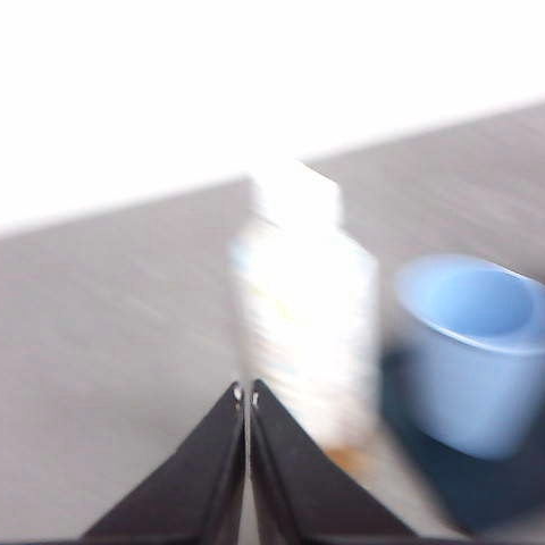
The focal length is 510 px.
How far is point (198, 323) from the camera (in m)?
0.49
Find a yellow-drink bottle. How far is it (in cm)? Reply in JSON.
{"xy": [302, 308], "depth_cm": 23.9}
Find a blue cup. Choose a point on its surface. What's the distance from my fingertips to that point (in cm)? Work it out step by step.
Where the fingertips would meet: at (252, 397), depth ≈ 12.3 cm
Blue cup: at (484, 346), depth ≈ 28.7 cm
Ahead = object depth - fingertip depth = 28.7 - 12.3 = 16.4 cm
Right of the fingertips ≈ 13.0 cm
Down from the fingertips ≈ 1.1 cm
Total distance = √(ahead² + right² + down²) = √(16.4² + 13.0² + 1.1²) = 21.0 cm
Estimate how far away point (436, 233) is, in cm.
57.5
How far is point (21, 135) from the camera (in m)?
0.62
